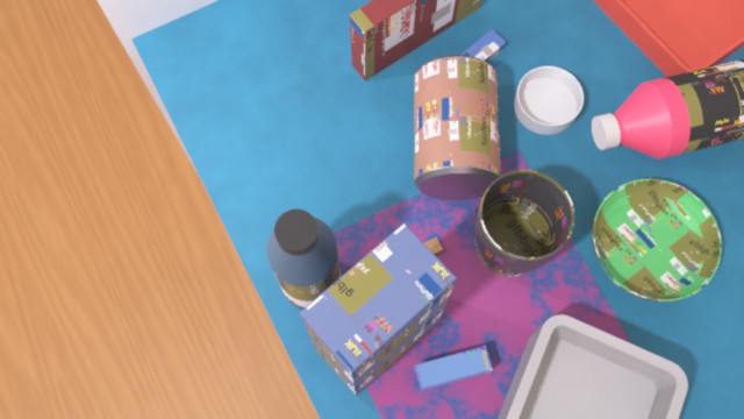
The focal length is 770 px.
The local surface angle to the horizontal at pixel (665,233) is 0°.
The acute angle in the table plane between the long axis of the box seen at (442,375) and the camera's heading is 75°.
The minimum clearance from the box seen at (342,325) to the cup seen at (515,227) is 57 millimetres.
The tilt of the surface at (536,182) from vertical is 1°.
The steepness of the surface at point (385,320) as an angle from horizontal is 0°.
